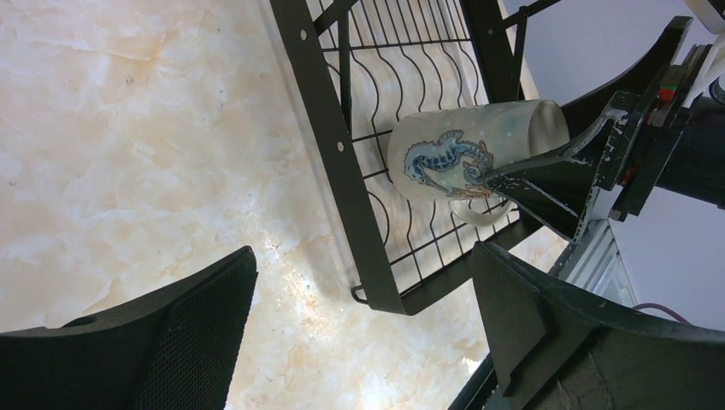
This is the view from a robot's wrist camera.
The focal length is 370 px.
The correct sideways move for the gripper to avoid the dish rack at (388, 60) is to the left.
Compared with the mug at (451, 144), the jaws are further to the left in the image.
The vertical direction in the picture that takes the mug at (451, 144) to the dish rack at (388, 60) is up.
